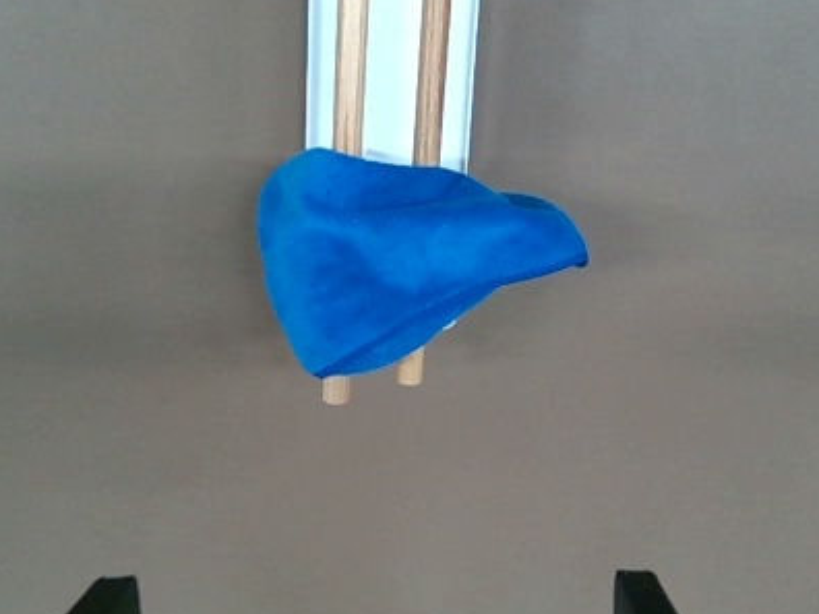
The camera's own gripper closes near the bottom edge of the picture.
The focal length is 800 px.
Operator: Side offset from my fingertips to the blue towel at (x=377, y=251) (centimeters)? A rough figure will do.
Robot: 2 centimeters to the left, more or less.
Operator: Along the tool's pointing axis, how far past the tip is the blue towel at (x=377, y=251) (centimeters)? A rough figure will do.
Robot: 25 centimeters.
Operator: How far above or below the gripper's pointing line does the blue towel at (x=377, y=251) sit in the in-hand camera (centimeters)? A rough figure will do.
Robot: That's 6 centimeters up, gripper frame.
